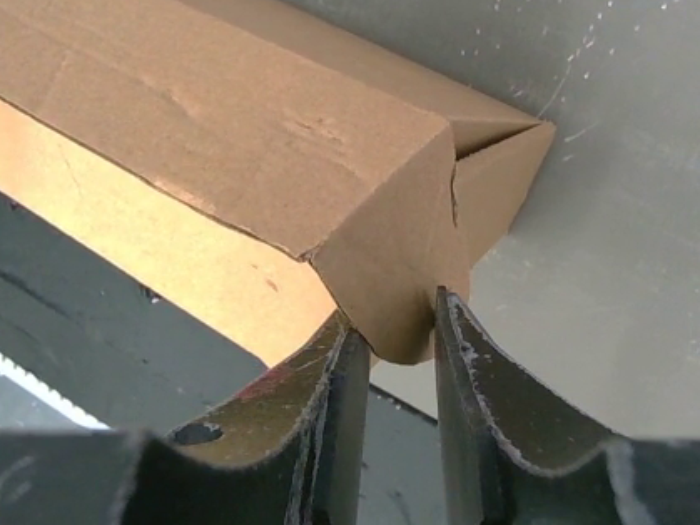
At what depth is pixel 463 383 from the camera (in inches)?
3.71

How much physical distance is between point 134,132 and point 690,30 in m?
0.248

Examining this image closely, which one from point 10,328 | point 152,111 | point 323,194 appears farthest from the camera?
point 10,328

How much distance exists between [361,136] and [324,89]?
0.019m

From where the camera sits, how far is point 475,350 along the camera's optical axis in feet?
0.348

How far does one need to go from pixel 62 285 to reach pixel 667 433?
14.86 inches

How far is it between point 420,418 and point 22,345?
285mm

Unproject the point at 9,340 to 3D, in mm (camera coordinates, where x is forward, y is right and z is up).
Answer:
(479, -232, -52)

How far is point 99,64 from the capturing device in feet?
0.550

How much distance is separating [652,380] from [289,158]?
0.804 ft

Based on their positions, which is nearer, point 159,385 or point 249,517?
point 249,517

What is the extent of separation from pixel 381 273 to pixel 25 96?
98mm

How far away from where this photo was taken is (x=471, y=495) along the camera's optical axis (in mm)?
77

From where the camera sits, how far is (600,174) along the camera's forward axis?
0.993ft

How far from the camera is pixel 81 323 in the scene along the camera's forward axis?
0.450m

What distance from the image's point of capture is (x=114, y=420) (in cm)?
45.1

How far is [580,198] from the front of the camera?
1.013 feet

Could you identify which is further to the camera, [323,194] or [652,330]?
[652,330]

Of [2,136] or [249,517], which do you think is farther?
[2,136]

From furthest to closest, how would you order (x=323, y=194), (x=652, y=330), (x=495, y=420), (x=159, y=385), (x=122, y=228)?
(x=159, y=385), (x=652, y=330), (x=122, y=228), (x=323, y=194), (x=495, y=420)

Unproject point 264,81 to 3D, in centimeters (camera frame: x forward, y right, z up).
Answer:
(16.0, -2.0, 4.4)

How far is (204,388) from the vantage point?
0.418 m

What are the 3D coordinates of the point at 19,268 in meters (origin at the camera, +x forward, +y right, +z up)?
(0.465, -0.221, -0.003)
